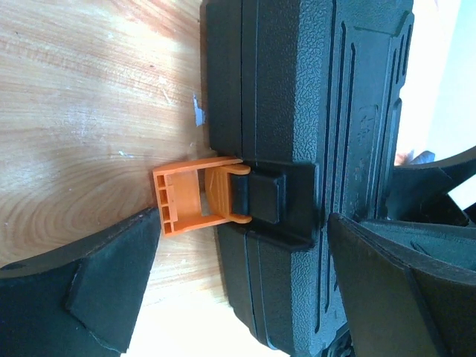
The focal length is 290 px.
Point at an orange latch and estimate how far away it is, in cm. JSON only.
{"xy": [175, 180], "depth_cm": 14.8}
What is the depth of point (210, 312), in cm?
20.1
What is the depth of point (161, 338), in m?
0.17
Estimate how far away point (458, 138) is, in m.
0.63
